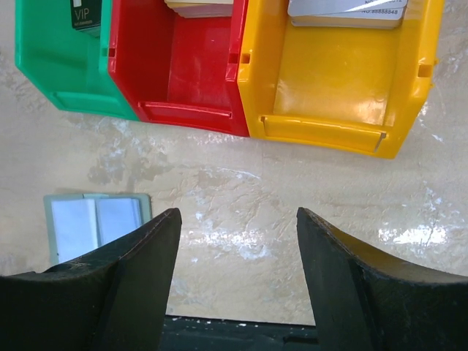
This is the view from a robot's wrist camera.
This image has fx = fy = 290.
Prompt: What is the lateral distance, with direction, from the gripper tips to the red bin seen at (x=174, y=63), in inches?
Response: left 2.7 inches

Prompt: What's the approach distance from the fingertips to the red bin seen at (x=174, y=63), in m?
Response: 0.206 meters

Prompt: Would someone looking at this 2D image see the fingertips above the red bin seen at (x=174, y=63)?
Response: no

